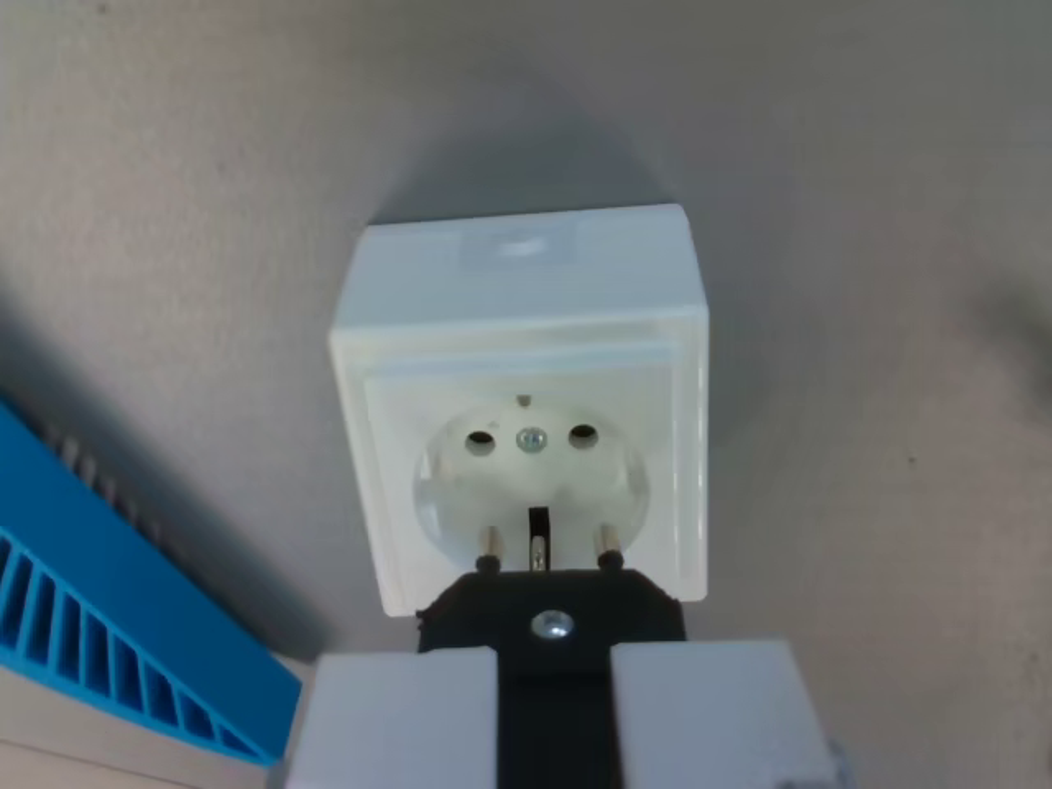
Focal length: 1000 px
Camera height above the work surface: 18.8 cm
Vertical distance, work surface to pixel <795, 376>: 0.0 cm
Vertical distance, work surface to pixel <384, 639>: 0.0 cm
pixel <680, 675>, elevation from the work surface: 11.3 cm
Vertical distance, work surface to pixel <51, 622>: 2.7 cm
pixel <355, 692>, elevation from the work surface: 11.6 cm
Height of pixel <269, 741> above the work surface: 2.9 cm
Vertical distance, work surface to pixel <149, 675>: 3.1 cm
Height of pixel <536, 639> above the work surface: 10.5 cm
